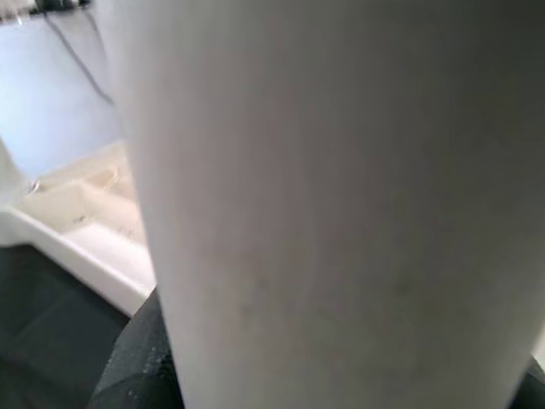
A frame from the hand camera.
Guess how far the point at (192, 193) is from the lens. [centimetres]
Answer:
Close to 5.3 cm.
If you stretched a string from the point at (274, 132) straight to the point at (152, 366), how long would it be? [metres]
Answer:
Roughly 0.045 m in a straight line.
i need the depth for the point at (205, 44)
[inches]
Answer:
Its depth is about 1.8 in.
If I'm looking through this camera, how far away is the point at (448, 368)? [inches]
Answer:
2.3 in from the camera.
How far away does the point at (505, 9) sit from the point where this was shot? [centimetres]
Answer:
I'd say 4.2 cm.
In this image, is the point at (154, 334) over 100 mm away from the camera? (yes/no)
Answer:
no
